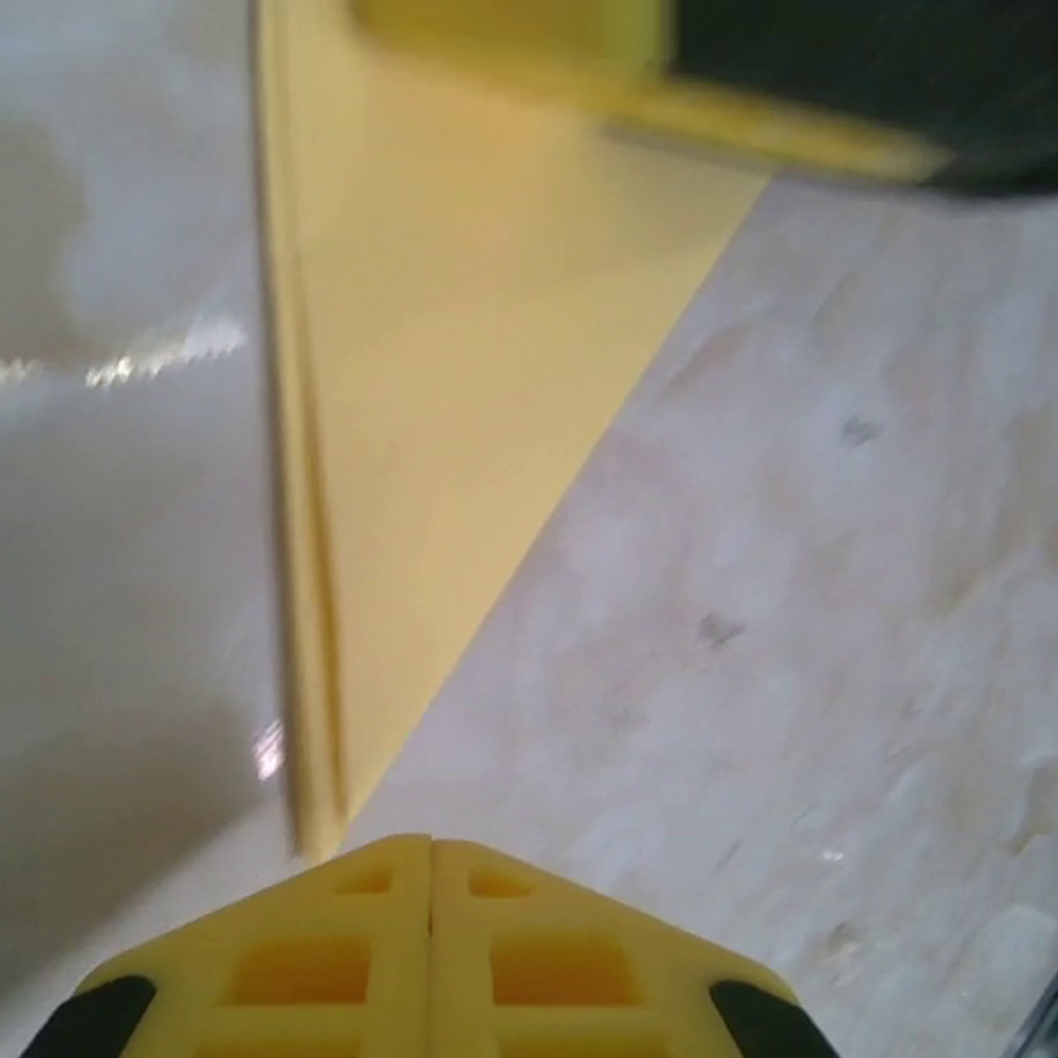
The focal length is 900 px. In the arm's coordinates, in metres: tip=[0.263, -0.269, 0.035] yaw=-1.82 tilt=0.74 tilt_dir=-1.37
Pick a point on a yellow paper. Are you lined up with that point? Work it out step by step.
Yellow paper: pixel (465, 343)
Where the gripper would land, going straight down: (318, 812)
Offset right in the image ≈ 0.022 m
Offset up in the image ≈ 0.057 m
Image right, in the arm's axes = (cos(yaw), sin(yaw)) = (cos(-1.82), sin(-1.82)) = (-0.247, -0.969)
Image up, in the arm's axes = (-sin(yaw), cos(yaw)) = (0.969, -0.247)
Move = offset right × image right + offset up × image up = 0.022 × (-0.247, -0.969) + 0.057 × (0.969, -0.247) = (0.050, -0.035) m
Target = tip + move = (0.263, -0.269) + (0.050, -0.035) = (0.313, -0.304) m
Length of the move = √(0.050² + (-0.035)²) = 0.061 m
Lined up (within 0.02 m)? 0.061 ≥ 0.02, so no
